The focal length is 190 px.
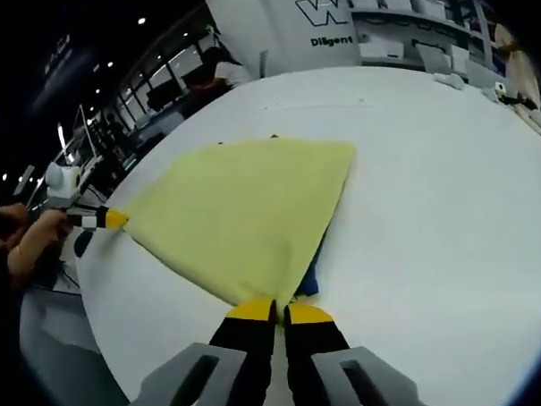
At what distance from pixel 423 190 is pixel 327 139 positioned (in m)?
0.147

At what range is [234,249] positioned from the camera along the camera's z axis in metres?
0.157

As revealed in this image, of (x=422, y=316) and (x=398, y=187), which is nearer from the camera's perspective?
(x=422, y=316)

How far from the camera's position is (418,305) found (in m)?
0.084

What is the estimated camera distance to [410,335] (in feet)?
0.238

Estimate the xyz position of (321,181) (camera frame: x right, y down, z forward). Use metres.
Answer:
(0.050, -0.022, 0.180)

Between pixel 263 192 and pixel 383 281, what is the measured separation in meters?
0.139

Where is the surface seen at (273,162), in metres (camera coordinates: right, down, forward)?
(0.003, -0.050, 0.230)

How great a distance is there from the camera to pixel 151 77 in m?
3.175

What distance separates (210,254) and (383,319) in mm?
150

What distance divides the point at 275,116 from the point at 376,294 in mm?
366

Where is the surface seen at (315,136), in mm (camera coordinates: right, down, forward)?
(65, -100, 263)

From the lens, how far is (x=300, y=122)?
31.2 centimetres

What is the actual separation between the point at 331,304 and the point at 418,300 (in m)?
0.064

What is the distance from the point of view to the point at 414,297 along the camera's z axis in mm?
89

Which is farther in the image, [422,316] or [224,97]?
[224,97]

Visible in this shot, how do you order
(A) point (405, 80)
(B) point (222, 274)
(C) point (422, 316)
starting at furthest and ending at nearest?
(A) point (405, 80)
(B) point (222, 274)
(C) point (422, 316)

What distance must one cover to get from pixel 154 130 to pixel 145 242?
2568 mm

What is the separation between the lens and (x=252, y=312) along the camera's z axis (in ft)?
0.280

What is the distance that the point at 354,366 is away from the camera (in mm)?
44

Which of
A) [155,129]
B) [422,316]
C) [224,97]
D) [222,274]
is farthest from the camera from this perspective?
[155,129]

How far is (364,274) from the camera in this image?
11.6 centimetres

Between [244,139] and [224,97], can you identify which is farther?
[224,97]
